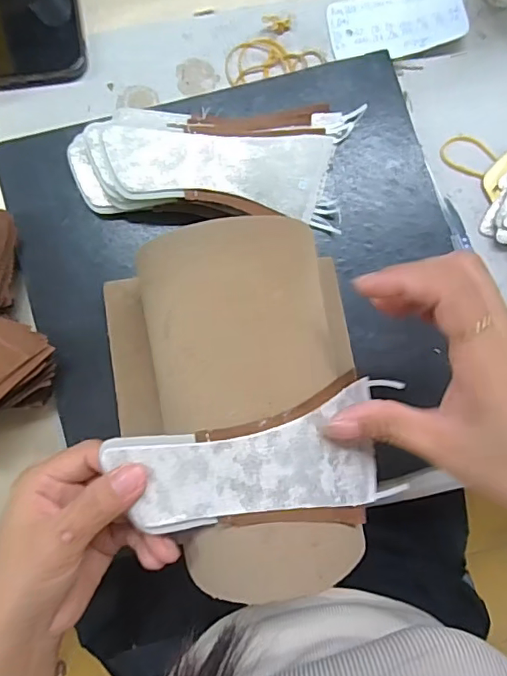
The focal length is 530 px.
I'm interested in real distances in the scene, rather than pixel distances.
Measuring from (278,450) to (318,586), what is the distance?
2.70 inches

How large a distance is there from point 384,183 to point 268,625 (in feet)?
1.05

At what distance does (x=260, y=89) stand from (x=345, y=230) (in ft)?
0.40

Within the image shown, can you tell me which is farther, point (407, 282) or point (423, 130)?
point (423, 130)

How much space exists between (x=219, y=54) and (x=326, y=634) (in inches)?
16.86

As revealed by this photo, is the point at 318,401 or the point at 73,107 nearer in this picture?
the point at 318,401

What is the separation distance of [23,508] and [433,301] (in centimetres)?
22.3

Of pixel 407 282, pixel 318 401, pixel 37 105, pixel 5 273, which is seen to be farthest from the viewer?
pixel 37 105

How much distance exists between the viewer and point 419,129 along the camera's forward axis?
414mm

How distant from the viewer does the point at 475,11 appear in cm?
42.2

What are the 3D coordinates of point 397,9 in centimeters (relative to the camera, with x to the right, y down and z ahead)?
(11.3, -25.6, 41.6)

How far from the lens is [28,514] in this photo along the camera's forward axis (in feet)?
0.87

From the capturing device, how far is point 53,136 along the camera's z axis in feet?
1.22

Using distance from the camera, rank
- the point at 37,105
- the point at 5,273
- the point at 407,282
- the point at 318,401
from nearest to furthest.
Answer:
the point at 407,282 → the point at 318,401 → the point at 5,273 → the point at 37,105

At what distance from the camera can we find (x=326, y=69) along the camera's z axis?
393 mm

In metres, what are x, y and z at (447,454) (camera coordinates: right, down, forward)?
(0.085, 0.051, 0.228)

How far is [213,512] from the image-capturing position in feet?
0.81

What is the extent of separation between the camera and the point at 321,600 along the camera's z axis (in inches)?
14.76

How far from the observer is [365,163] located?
388 mm

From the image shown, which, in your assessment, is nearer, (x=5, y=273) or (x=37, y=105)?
(x=5, y=273)

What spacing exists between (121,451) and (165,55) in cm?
31.0

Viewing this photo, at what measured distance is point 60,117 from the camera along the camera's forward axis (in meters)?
0.40

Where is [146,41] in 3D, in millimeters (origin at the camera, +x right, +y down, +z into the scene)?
(-82, -226, 411)
